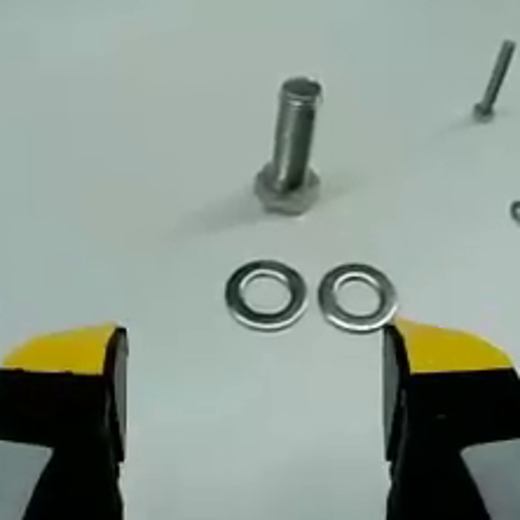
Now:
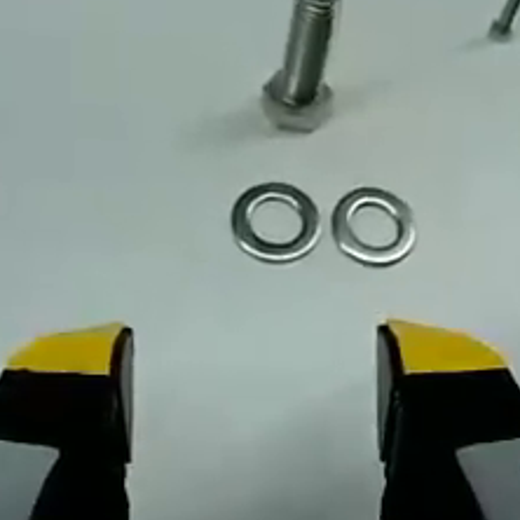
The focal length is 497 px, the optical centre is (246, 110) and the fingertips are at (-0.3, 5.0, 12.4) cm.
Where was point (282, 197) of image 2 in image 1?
[272, 273]
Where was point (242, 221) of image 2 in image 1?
[235, 295]
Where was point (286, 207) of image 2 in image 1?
[276, 282]
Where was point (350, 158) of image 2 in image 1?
[336, 237]
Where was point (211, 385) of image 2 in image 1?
[208, 437]
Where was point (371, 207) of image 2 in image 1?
[355, 280]
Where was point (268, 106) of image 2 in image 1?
[259, 192]
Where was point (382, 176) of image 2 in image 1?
[366, 253]
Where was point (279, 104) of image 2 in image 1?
[269, 190]
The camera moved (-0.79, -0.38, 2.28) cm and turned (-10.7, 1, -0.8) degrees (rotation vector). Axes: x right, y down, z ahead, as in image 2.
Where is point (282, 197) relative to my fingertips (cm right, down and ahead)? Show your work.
In image 1: (272, 273)
Lens distortion: too large to triangulate
Depth by eye ≈ 20.7 cm
Right of the camera = (x - centre x) × depth / focal length = (282 - 246) × 20.7 / 497 = 1.5 cm
Down from the camera = (y - centre y) × depth / focal length = (197 - 110) × 20.7 / 497 = 3.6 cm
Offset = (right, down, depth) - fingertips = (1.5, 3.6, 20.7) - (-0.3, 5.0, 12.4) = (1.8, -1.4, 8.3) cm
Between the fingers? no
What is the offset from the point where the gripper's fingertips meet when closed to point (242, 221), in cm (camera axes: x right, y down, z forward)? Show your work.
In image 1: (235, 295)
Lens distortion: too large to triangulate
Depth by eye ≈ 19.7 cm
Right of the camera = (x - centre x) × depth / focal length = (242 - 246) × 19.7 / 497 = -0.2 cm
Down from the camera = (y - centre y) × depth / focal length = (221 - 110) × 19.7 / 497 = 4.4 cm
Offset = (right, down, depth) - fingertips = (-0.2, 4.4, 19.7) - (-0.3, 5.0, 12.4) = (0.1, -0.6, 7.3) cm
Between the fingers? no
